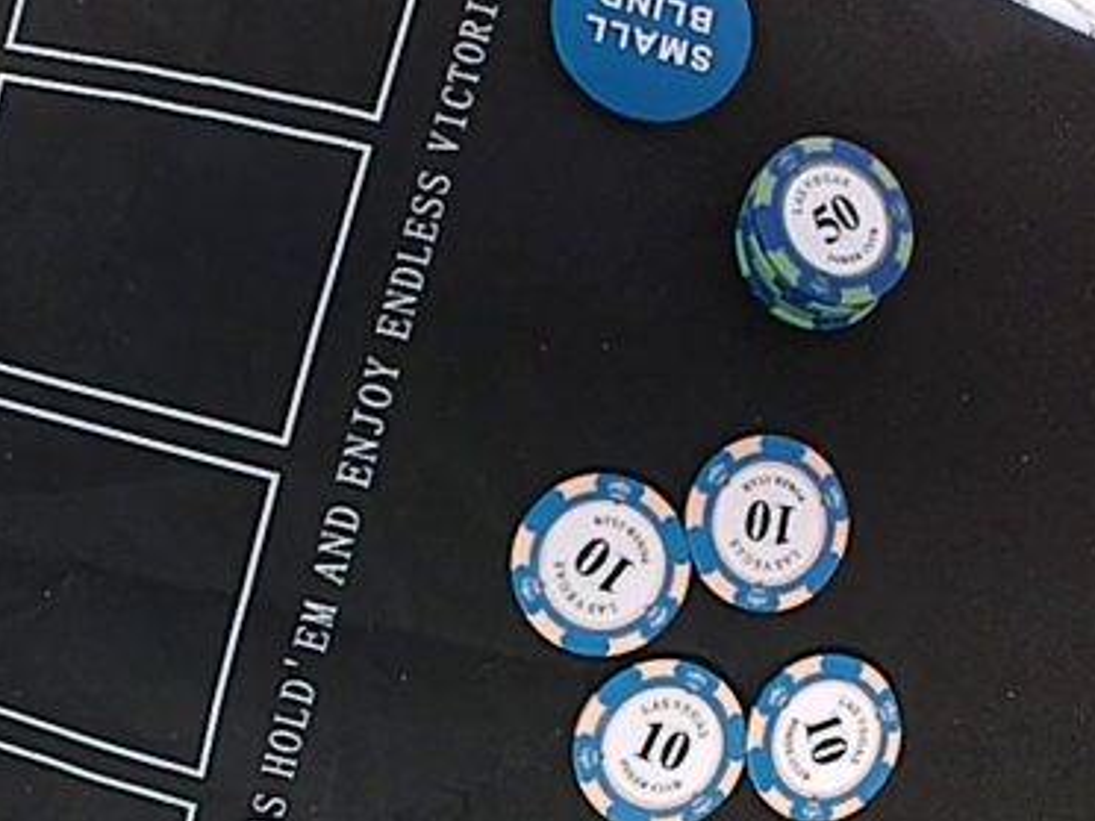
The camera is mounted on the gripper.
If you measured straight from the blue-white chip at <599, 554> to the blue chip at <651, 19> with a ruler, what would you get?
Measured point to point, the blue-white chip at <599, 554> and the blue chip at <651, 19> are 12.5 centimeters apart.
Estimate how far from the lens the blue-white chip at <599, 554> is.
The blue-white chip at <599, 554> lies at roughly 21.6 centimeters from the camera.
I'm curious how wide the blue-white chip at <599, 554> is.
To fit around the blue-white chip at <599, 554>, the fingers should spread 4.0 centimeters.
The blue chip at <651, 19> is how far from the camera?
Relative to the camera, the blue chip at <651, 19> sits at a depth of 21.6 centimeters.
